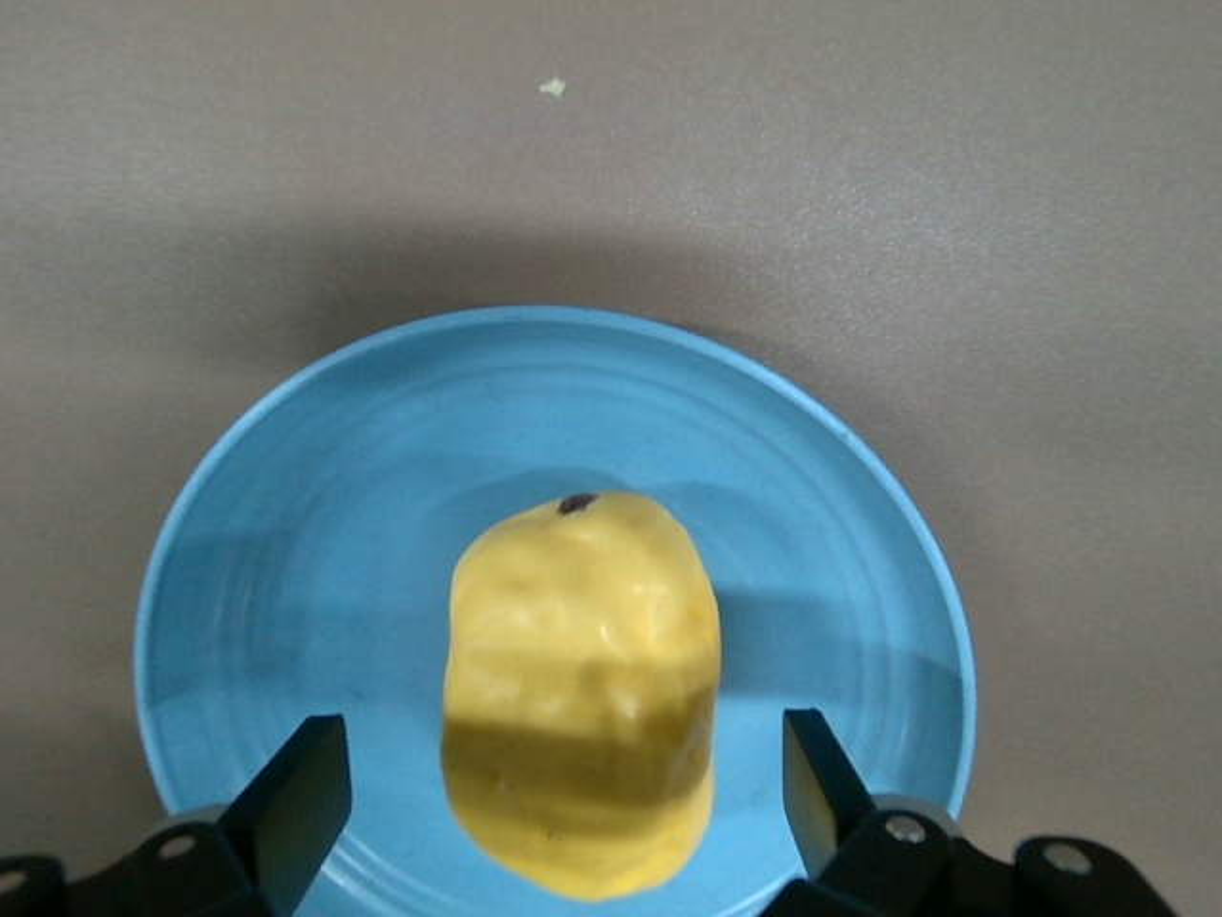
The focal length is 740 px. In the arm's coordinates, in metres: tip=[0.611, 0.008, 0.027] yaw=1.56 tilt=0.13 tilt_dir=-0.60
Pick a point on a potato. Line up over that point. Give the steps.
Potato: pixel (583, 669)
Going straight down, the gripper lands at: (566, 730)
Gap right in the image ≈ 0.007 m
Gap up in the image ≈ 0.027 m
Image right, in the arm's axes = (cos(yaw), sin(yaw)) = (cos(1.56), sin(1.56)) = (0.011, 1.000)
Image up, in the arm's axes = (-sin(yaw), cos(yaw)) = (-1.000, 0.011)
Move = gap right · image right + gap up · image up = 0.007 · (0.011, 1.000) + 0.027 · (-1.000, 0.011) = (-0.027, 0.007) m
Target = tip + move = (0.611, 0.008) + (-0.027, 0.007) = (0.584, 0.015) m
Distance to move = √((-0.027)² + 0.007²) = 0.028 m
Already lined up (within 0.02 m)? 0.028 ≥ 0.02, so no
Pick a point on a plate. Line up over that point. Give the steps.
Plate: pixel (266, 575)
Going straight down, the gripper lands at: (566, 730)
Gap right in the image ≈ -0.075 m
Gap up in the image ≈ 0.028 m
Image right, in the arm's axes = (cos(yaw), sin(yaw)) = (cos(1.56), sin(1.56)) = (0.011, 1.000)
Image up, in the arm's axes = (-sin(yaw), cos(yaw)) = (-1.000, 0.011)
Move = gap right · image right + gap up · image up = -0.075 · (0.011, 1.000) + 0.028 · (-1.000, 0.011) = (-0.029, -0.075) m
Target = tip + move = (0.611, 0.008) + (-0.029, -0.075) = (0.582, -0.067) m
Distance to move = √((-0.029)² + (-0.075)²) = 0.080 m
Already lined up (within 0.02 m)? 0.080 ≥ 0.02, so no
